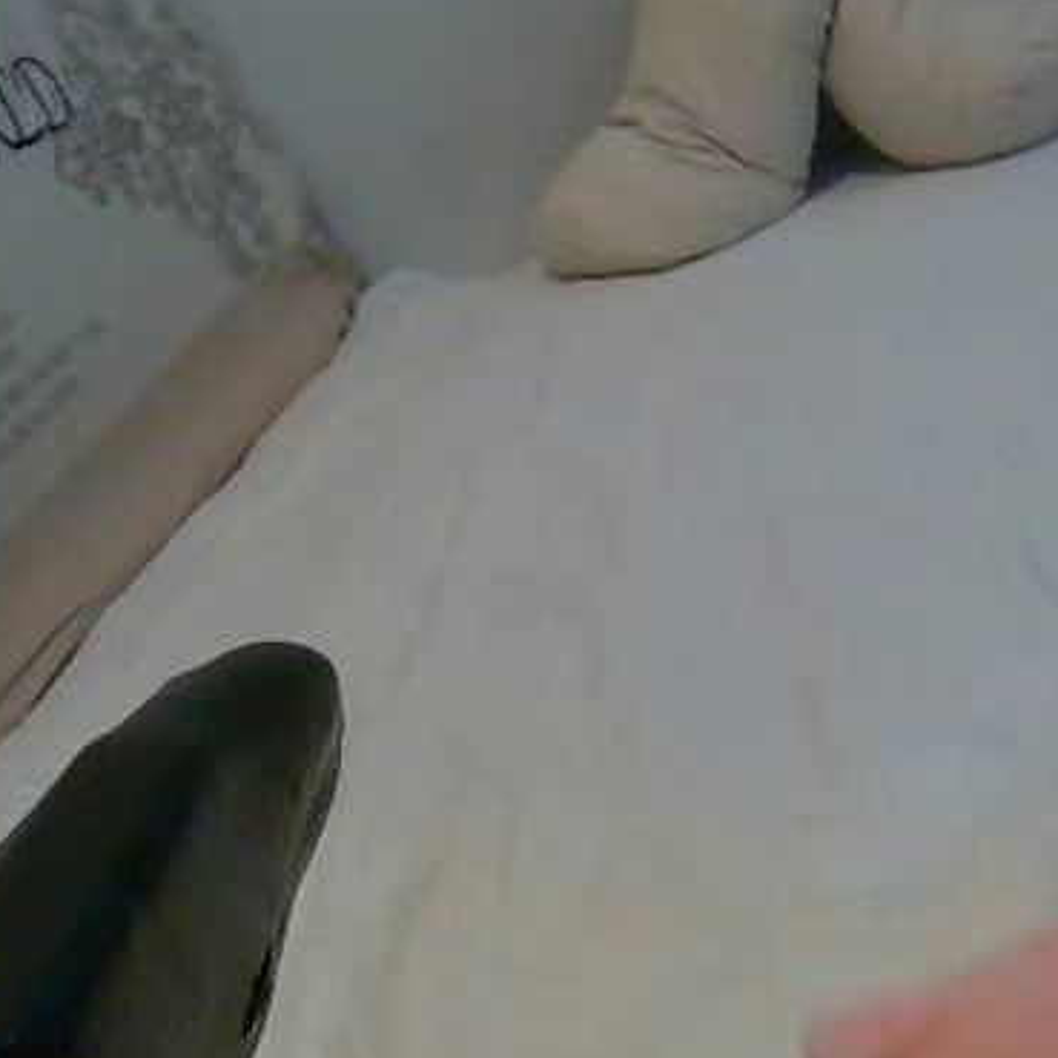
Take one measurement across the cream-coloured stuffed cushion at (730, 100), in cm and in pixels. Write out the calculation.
Physical size ≈ 17.7 cm
Endpoints: (631, 60), (811, 133)
Size in pixels = √((811 - 631)² + (133 - 60)²) = 194 px
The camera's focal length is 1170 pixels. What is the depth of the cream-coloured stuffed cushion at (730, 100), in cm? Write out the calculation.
Depth = focal length × physical size / size in pixels = 1170 × 17.7 / 194 = 106.7 cm
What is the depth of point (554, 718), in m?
0.503
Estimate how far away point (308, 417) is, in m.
0.983
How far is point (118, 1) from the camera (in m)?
1.104
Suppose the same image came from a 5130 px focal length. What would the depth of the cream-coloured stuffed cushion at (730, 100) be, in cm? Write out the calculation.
Depth = focal length × physical size / size in pixels = 5130 × 17.7 / 194 = 468.0 cm
